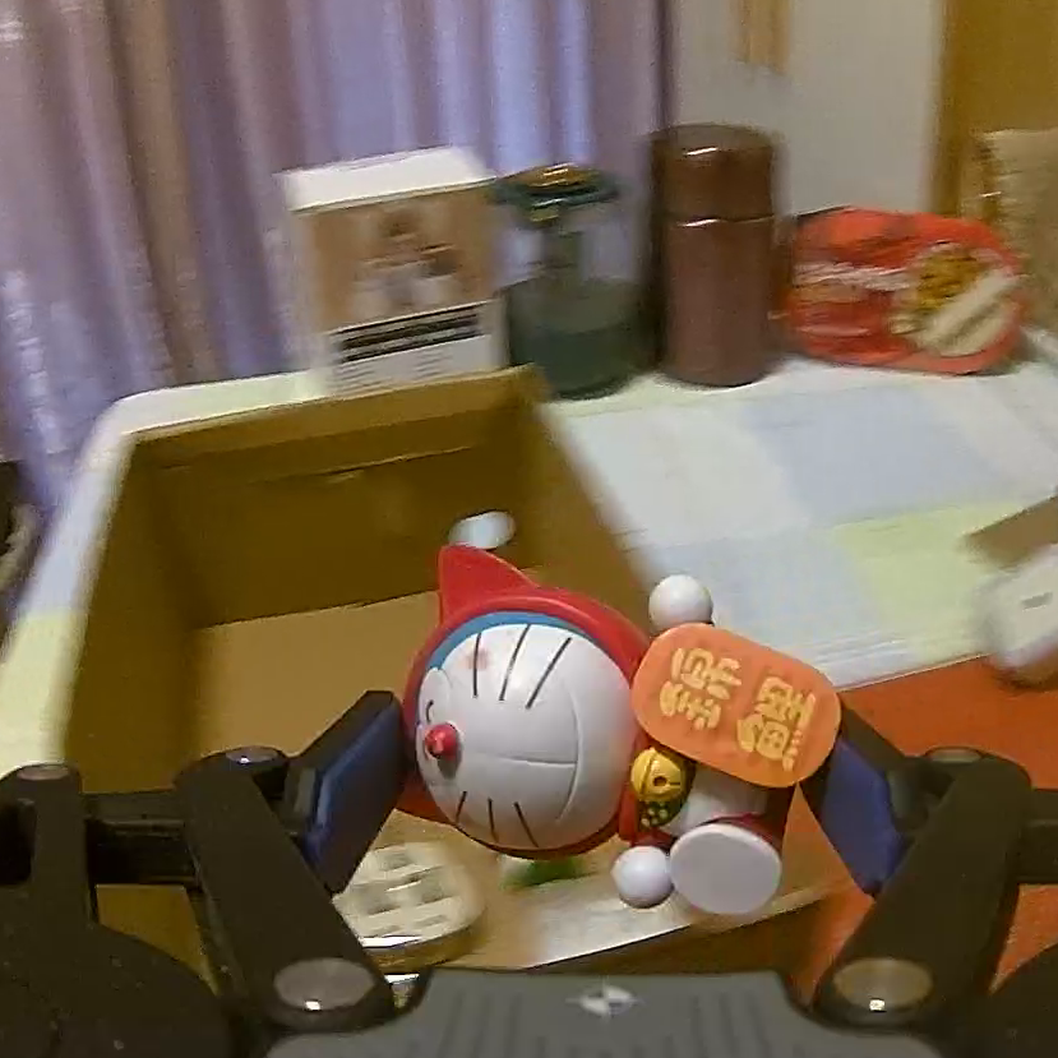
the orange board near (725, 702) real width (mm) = 18
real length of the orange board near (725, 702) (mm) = 30
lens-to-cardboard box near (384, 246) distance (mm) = 616
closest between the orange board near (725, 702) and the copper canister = orange board
